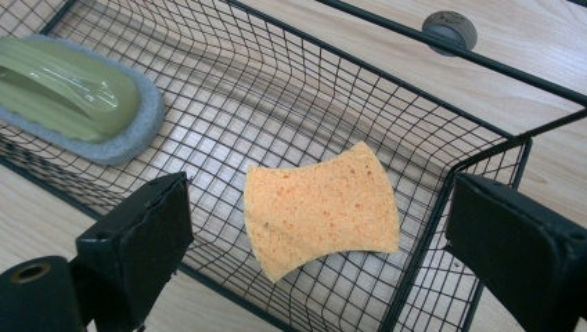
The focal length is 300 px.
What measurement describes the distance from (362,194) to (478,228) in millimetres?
122

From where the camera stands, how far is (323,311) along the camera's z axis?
0.683 feet

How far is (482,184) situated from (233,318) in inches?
7.39

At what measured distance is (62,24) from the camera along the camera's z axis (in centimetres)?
27.0

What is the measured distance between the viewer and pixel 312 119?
0.808 feet

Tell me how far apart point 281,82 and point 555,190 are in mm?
233

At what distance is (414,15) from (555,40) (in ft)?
0.417

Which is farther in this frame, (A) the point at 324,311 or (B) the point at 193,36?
(B) the point at 193,36

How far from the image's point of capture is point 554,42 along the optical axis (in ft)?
0.883

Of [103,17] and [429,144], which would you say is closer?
[429,144]

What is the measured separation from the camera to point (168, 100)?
0.251 meters

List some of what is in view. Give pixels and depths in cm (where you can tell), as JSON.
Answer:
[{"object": "scrubbing brush", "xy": [71, 93], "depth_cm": 19.9}, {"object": "wire basket", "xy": [291, 90]}, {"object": "round grey cap", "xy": [449, 28], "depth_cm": 27.5}]

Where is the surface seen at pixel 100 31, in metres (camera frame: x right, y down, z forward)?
(-0.173, -0.121, 0.269)

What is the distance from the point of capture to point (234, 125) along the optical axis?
24.5 cm

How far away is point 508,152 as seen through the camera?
0.790ft

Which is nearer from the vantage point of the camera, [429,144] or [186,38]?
[429,144]

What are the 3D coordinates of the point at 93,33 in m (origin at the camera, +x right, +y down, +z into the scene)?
(-0.179, -0.119, 0.268)

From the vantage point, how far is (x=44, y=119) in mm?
216
